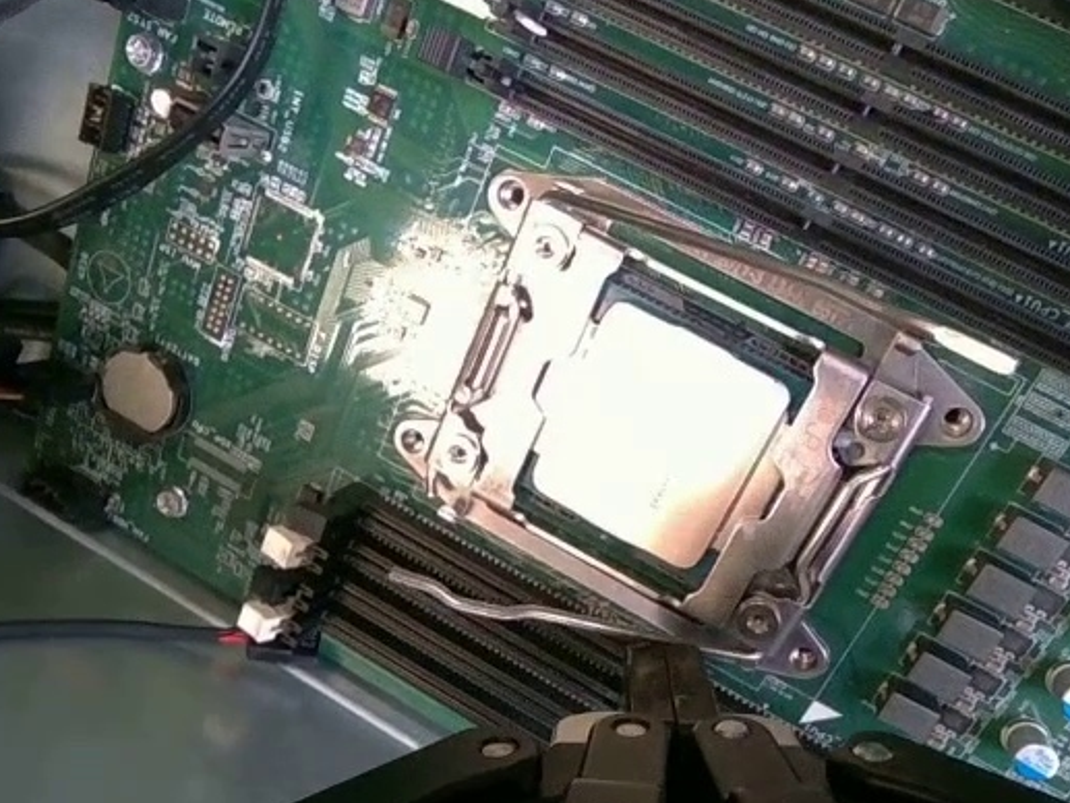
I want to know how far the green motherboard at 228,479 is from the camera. Around 19.5 cm.
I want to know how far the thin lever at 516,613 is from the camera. Around 17.8 cm.
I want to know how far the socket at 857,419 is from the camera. Around 14.7 cm.
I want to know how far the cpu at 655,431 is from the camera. Around 15.5 cm.
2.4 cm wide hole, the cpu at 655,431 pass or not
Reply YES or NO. NO.
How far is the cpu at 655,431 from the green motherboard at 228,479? Around 10.8 cm.
